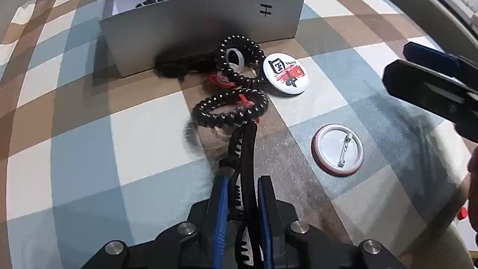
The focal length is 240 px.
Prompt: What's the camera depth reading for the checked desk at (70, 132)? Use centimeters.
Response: 15.9 cm

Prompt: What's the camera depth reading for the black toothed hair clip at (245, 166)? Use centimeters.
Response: 12.3 cm

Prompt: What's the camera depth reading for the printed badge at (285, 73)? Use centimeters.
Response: 19.0 cm

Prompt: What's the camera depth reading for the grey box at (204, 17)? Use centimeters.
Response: 17.6 cm

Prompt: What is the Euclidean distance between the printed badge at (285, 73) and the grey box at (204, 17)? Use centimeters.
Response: 8.2 cm

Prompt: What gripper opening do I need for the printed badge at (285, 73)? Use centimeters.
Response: 4.2 cm

